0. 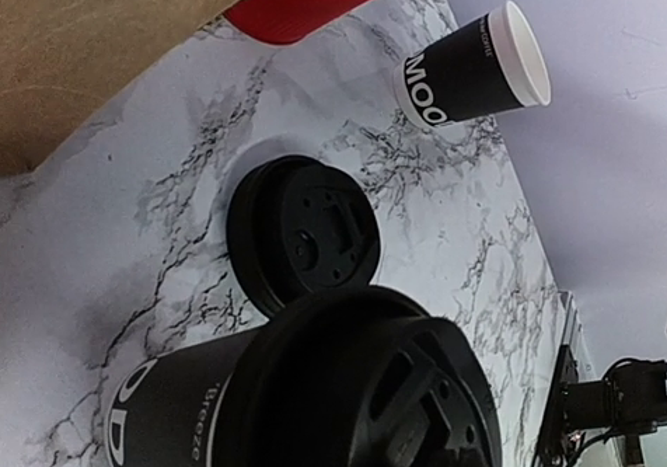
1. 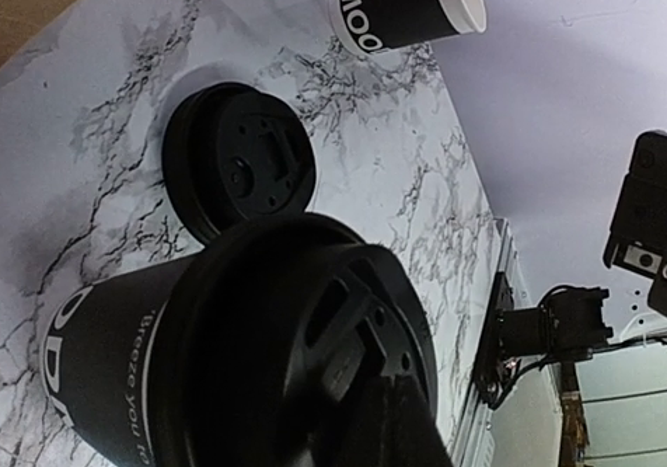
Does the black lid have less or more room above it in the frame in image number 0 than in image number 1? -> More.
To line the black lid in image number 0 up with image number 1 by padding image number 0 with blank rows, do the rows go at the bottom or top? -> Bottom.
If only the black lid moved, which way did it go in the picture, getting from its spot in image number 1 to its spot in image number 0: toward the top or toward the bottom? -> Toward the bottom.
